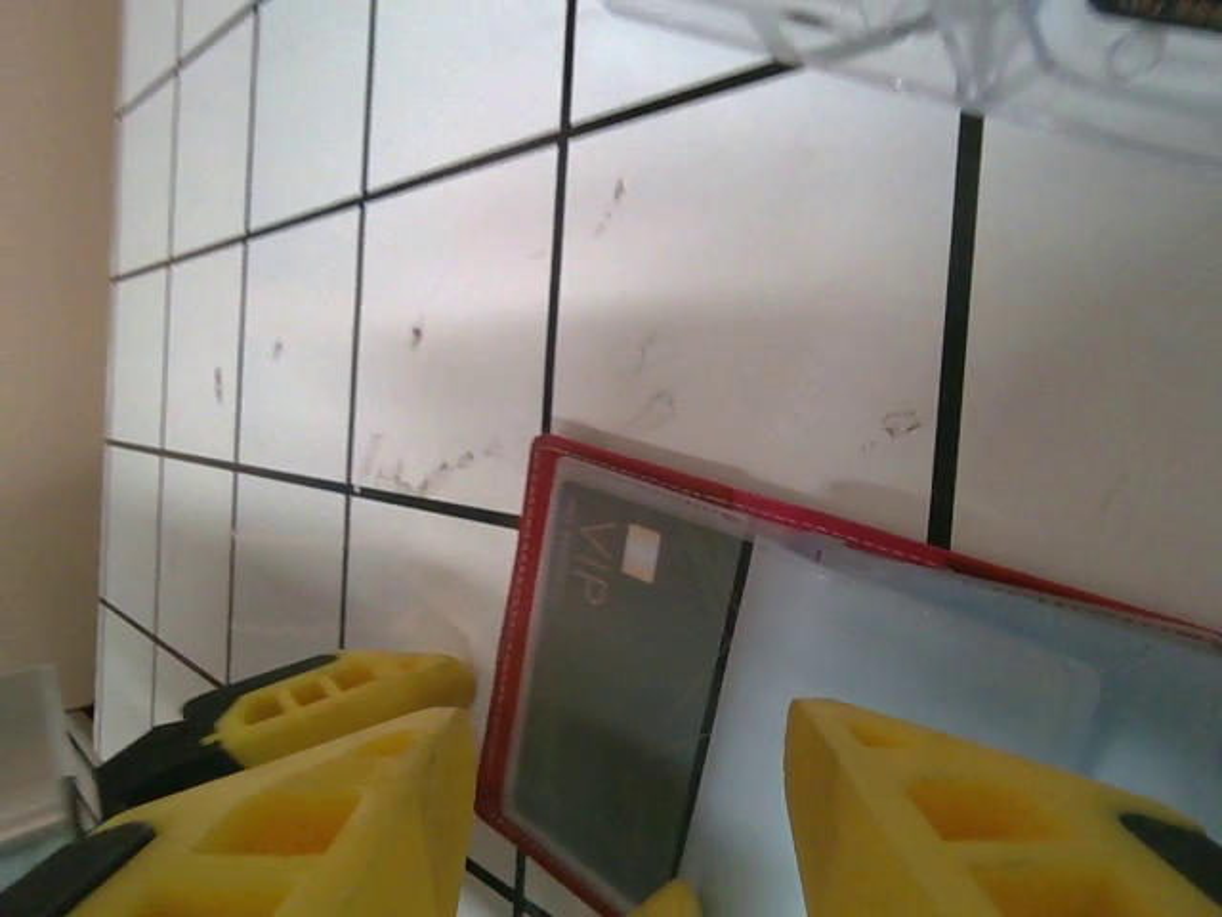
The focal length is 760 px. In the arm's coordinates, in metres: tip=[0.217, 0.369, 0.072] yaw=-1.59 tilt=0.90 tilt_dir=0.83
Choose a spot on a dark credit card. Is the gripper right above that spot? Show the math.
Dark credit card: pixel (634, 610)
Spot straight below the gripper: (842, 675)
Offset right in the image ≈ -0.044 m
Offset up in the image ≈ 0.010 m
Image right, in the arm's axes = (cos(yaw), sin(yaw)) = (cos(-1.59), sin(-1.59)) = (-0.019, -1.000)
Image up, in the arm's axes = (-sin(yaw), cos(yaw)) = (1.000, -0.019)
Move = offset right * image right + offset up * image up = -0.044 * (-0.019, -1.000) + 0.010 * (1.000, -0.019) = (0.011, 0.044) m
New position = tip + move = (0.217, 0.369) + (0.011, 0.044) = (0.228, 0.413) m
Distance to move = sqrt(0.011^2 + 0.044^2) = 0.045 m
Lined up (within 0.02 m)? 0.045 >= 0.02, so no
